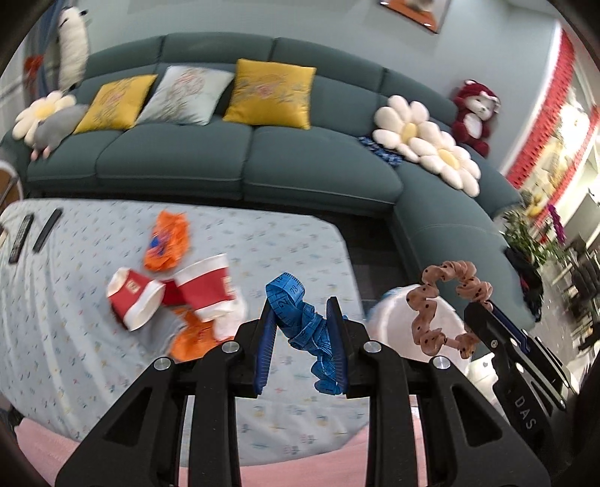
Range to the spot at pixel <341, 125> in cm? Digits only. 119.3
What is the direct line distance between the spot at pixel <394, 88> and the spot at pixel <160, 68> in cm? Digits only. 147.3
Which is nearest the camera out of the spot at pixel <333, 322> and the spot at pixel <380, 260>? spot at pixel <333, 322>
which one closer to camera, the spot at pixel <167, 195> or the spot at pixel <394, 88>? spot at pixel <167, 195>
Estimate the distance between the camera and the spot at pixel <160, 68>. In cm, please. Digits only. 87.9
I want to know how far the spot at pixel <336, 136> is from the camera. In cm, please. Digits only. 107.9
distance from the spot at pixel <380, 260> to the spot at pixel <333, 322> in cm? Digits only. 112.5
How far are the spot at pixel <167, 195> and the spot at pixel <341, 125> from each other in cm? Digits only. 99.2
